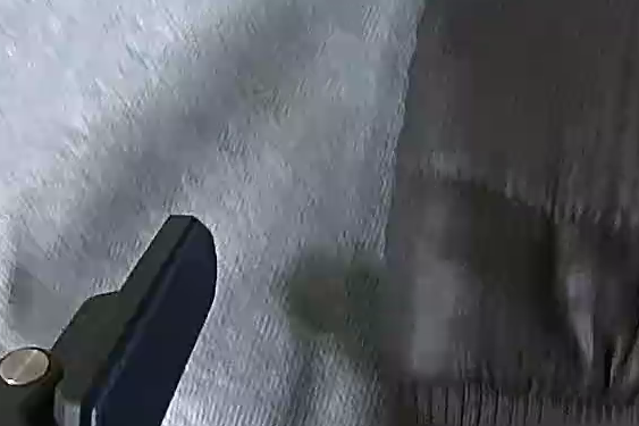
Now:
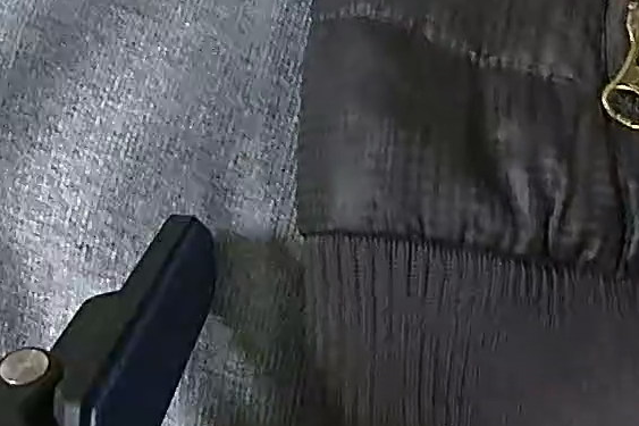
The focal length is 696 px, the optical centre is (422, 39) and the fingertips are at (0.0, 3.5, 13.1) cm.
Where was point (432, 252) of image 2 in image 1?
[501, 397]
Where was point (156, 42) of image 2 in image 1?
[247, 181]
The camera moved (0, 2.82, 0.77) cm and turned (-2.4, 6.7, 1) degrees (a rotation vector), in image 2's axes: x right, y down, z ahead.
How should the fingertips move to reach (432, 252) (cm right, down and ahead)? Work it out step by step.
In image 1: (501, 397)
Lens distortion: too large to triangulate
Depth by eye ≈ 12.7 cm
Right of the camera = (x − centre x) × depth / focal length = (432 − 422) × 12.7 / 696 = 0.2 cm
Down from the camera = (y − centre y) × depth / focal length = (252 − 39) × 12.7 / 696 = 3.9 cm
Offset = (right, down, depth) − fingertips = (0.2, 3.9, 12.7) − (0.0, 3.5, 13.1) = (0.2, 0.4, -0.4) cm
If I closed now, would that point be between the fingertips? yes
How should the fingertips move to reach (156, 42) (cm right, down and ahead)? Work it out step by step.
In image 1: (247, 181)
Lens distortion: noticeable, but triangulation still works here
With the camera's turn undone = (247, 181) rotated by (2.4, -6.7, -1) degrees = (162, 159)
Disparity in y = 159 − 42 = 117 px
Pixels from centre = 159 − 39 = 120 px
Depth = (focal length × move down − pixels from centre × move ahead) / disparity = (696 × 2.82 − 120 × 0.77) / 117 = (1962.72 − 92.4) / 117 = 1870.32 / 117 = 16.0 cm
Right of the camera ≈ -6.5 cm
Down from the camera ≈ 0.1 cm
Offset = (right, down, depth) − fingertips = (-6.5, 0.1, 16.0) − (0.0, 3.5, 13.1) = (-6.5, -3.4, 2.9) cm
If I closed now, would that point be between the fingertips? no
